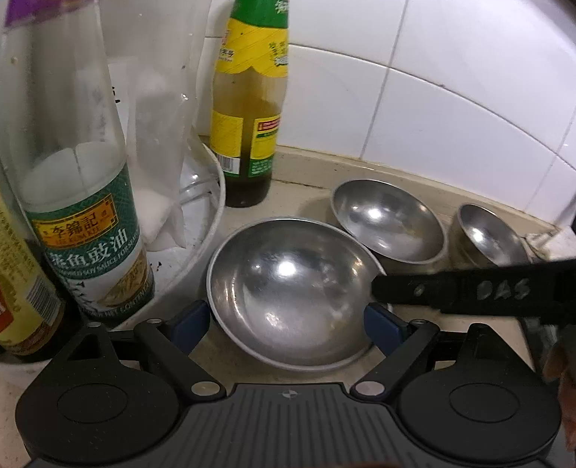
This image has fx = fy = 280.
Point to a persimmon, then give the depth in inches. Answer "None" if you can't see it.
None
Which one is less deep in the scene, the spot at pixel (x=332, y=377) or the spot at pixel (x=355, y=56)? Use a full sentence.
Between the spot at pixel (x=332, y=377) and the spot at pixel (x=355, y=56), the one that comes first in depth is the spot at pixel (x=332, y=377).
